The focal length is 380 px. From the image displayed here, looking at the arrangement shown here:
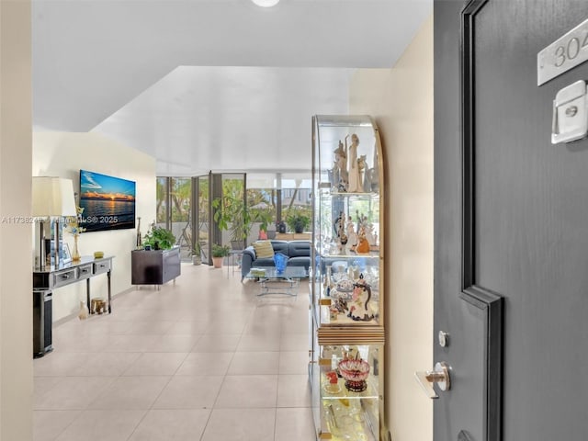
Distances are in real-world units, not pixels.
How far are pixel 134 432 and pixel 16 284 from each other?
5.41 feet

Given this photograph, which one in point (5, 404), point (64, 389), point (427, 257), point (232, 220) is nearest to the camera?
point (5, 404)

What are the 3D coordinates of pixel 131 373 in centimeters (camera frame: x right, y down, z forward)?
(-138, 131, 320)

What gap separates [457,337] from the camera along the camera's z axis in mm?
822

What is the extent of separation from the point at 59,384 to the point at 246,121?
3232 millimetres

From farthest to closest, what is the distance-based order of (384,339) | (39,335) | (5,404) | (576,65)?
(39,335), (384,339), (5,404), (576,65)

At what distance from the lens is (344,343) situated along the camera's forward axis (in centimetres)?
212

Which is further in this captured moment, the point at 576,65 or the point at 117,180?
the point at 117,180

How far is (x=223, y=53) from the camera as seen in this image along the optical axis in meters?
1.85

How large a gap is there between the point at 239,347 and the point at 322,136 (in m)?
2.46

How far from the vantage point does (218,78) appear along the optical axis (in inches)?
120

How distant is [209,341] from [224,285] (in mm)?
3133

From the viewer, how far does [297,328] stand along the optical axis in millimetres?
4449

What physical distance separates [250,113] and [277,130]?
968 millimetres

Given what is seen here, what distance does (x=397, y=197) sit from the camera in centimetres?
198

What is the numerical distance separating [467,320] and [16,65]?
4.75 feet

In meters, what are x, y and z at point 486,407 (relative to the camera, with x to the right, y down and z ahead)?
(0.35, 0.34, 0.69)

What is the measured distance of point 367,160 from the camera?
7.36 ft

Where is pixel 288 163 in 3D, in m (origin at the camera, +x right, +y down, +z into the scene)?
(-0.11, -1.29, 8.45)

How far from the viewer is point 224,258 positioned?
9984 millimetres

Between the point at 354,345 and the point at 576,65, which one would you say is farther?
the point at 354,345

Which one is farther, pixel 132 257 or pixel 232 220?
pixel 232 220

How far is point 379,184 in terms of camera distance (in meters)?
2.13
